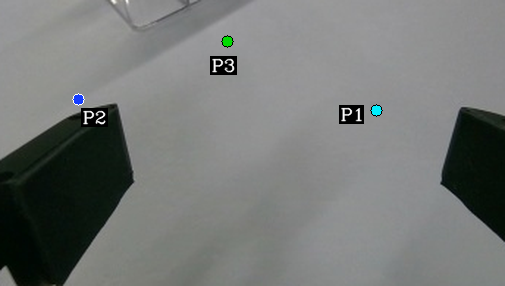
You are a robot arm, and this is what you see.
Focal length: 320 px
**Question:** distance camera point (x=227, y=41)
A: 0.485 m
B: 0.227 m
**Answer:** B

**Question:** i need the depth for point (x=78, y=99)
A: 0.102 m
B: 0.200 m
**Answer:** B

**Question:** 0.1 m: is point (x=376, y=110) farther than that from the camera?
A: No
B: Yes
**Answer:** B

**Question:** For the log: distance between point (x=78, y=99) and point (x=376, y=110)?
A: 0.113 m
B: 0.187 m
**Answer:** B

